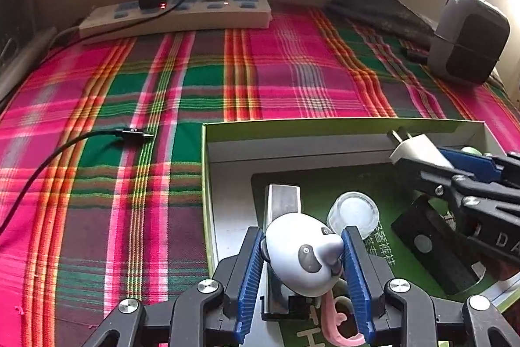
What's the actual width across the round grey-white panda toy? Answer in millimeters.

38 mm.

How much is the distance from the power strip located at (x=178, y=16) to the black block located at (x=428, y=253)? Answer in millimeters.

342 mm.

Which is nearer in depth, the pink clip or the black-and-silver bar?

The pink clip.

